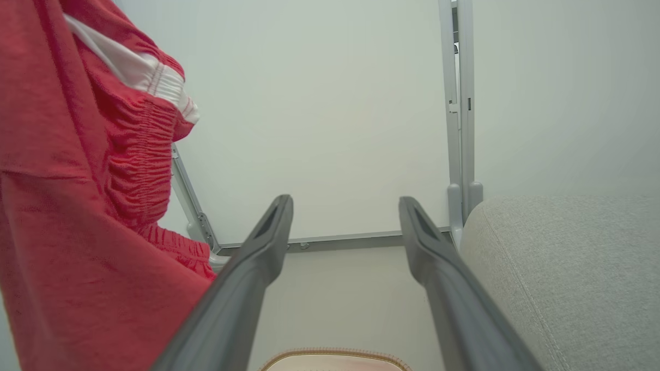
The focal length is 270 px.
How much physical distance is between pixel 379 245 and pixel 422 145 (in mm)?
423

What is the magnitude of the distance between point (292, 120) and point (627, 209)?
0.804 metres

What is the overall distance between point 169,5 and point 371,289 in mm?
1096

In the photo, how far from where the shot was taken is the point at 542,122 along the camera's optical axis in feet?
2.396

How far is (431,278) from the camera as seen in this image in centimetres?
7.7

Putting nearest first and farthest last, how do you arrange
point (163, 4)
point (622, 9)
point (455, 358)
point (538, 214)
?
point (455, 358)
point (538, 214)
point (622, 9)
point (163, 4)

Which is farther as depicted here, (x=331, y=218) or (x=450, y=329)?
(x=331, y=218)

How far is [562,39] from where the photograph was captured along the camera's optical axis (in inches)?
25.47

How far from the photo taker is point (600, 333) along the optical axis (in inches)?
9.31

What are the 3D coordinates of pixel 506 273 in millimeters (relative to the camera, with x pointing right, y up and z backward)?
(248, -124, -366)

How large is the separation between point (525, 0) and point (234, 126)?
92.3 cm

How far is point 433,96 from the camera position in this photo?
0.773 metres

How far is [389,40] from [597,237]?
656 mm

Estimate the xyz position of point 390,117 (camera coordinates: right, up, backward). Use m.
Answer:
(0.188, 0.211, -0.820)

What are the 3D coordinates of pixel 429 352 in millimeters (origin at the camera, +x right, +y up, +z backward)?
(229, -384, -603)

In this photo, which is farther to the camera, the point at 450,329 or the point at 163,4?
the point at 163,4

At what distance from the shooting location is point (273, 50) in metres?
0.811

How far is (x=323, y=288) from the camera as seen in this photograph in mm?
884

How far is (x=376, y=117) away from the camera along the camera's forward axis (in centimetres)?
82.8

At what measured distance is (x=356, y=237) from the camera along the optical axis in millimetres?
1006

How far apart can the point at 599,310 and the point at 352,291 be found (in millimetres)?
654

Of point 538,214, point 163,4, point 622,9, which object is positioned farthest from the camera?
point 163,4

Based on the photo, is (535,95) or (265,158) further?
(265,158)
